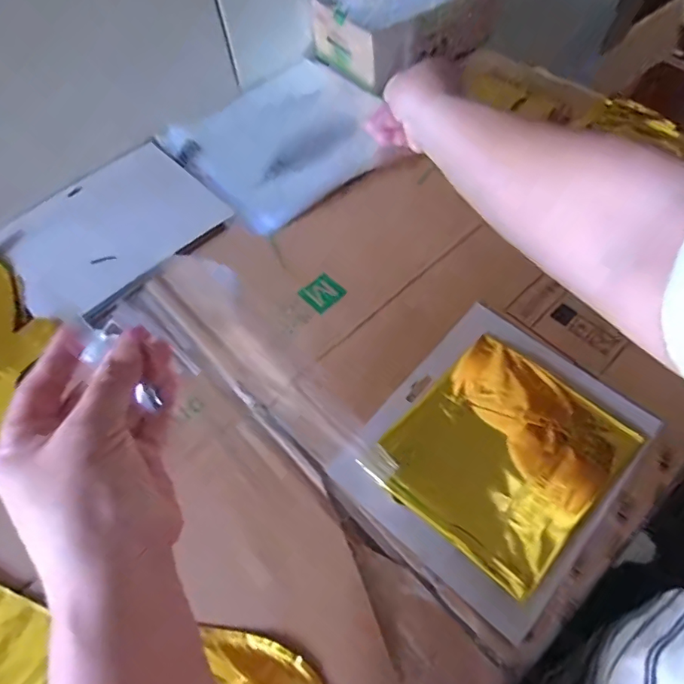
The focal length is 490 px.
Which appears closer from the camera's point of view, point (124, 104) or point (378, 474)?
point (378, 474)

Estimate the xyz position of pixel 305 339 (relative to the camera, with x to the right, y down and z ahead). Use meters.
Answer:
(-0.031, -0.002, 0.414)

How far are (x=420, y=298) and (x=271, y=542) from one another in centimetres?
23.1

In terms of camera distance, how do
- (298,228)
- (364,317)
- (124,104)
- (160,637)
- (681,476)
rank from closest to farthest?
1. (160,637)
2. (681,476)
3. (364,317)
4. (298,228)
5. (124,104)

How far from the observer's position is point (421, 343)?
40.8 centimetres

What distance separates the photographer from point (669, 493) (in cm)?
33.1

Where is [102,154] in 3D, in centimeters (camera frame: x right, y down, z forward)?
(-33.9, -26.5, 68.9)

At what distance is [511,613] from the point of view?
0.305 meters

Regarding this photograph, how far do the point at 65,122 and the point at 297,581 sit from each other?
657mm

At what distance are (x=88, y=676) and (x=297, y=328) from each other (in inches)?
11.05

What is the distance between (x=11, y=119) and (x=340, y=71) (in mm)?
426

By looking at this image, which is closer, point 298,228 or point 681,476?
point 681,476

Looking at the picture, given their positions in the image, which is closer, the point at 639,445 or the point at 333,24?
the point at 639,445

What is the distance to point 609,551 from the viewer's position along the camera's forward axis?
323mm

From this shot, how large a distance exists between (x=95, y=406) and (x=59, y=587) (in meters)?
0.075

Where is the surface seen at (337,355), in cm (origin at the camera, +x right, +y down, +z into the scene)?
(-0.4, 1.1, 40.7)

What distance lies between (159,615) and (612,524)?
0.936 ft

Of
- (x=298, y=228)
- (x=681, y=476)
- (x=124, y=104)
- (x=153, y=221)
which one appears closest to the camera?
(x=681, y=476)

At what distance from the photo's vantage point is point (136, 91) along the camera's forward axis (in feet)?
2.187

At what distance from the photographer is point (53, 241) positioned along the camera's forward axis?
19.44 inches

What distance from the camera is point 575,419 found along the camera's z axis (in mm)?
362

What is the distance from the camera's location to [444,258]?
17.06 inches

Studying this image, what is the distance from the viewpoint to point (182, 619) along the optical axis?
21.8 centimetres
